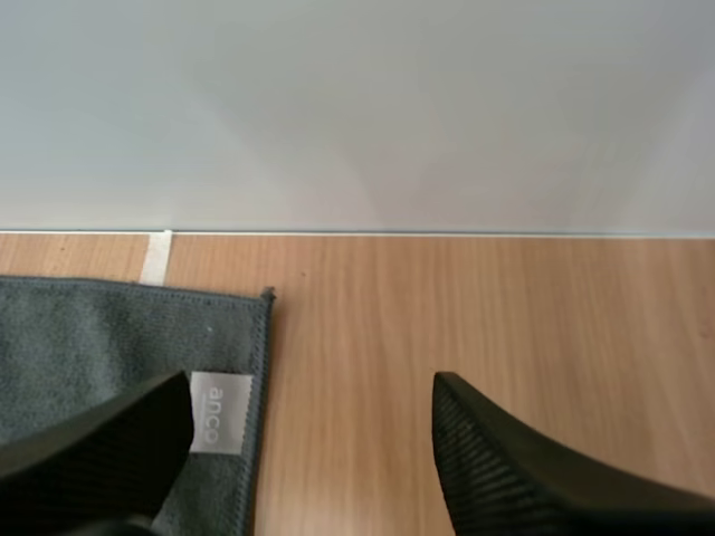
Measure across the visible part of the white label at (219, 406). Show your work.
Physical size ≈ 3.2 cm
Endpoints: (217, 454), (222, 374)
Size in the image = √((222 − 217)² + (454 − 374)²) = 80 px
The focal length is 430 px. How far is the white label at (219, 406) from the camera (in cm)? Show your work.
Distance = focal length × physical size ÷ size in the image = 430 × 3.2 ÷ 80 = 17.2 cm
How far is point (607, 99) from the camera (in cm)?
11.6
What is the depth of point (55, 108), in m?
0.125
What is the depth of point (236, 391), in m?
0.182
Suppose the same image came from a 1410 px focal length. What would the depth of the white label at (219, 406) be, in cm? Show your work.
Distance = focal length × physical size ÷ size in the image = 1410 × 3.2 ÷ 80 = 56.4 cm
